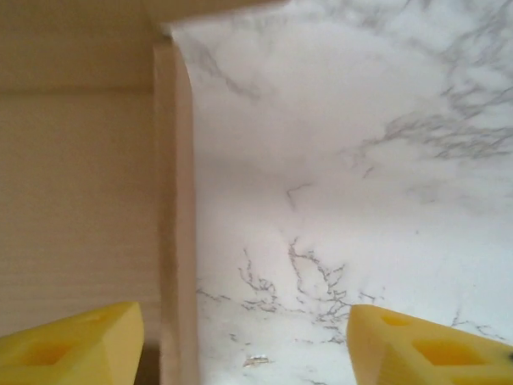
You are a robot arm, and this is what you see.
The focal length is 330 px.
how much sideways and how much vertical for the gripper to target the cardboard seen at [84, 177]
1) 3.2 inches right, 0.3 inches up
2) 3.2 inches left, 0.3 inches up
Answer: 2
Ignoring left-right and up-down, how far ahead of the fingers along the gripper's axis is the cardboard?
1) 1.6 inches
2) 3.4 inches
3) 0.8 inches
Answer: 2
